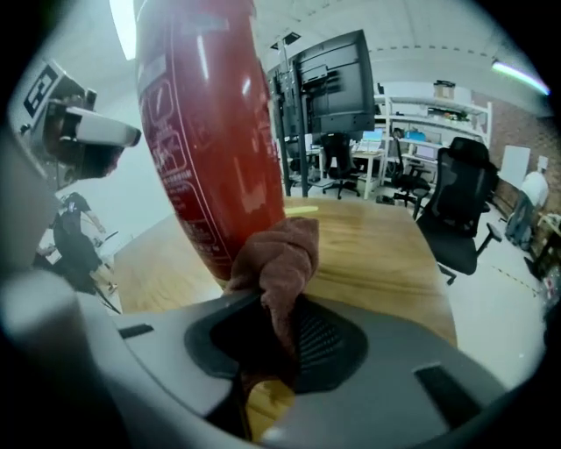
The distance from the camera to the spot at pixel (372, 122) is 54.8 cm.
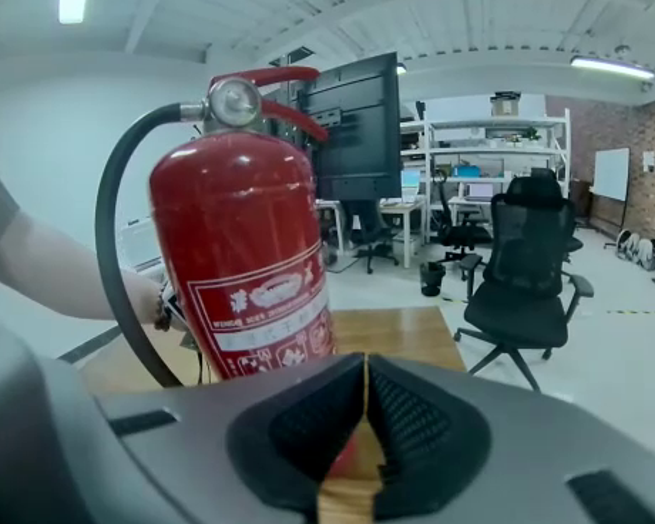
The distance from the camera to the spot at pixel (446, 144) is 269.2 cm.
